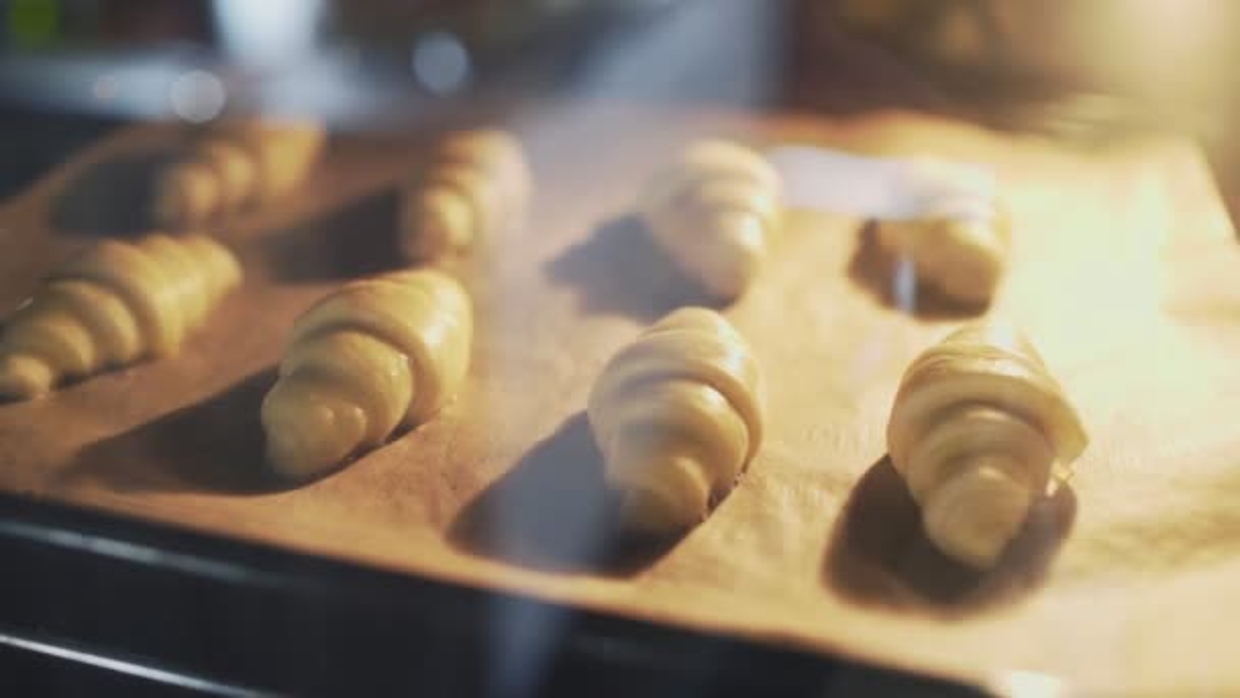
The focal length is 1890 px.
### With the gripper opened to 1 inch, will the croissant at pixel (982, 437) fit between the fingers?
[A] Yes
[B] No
[B] No

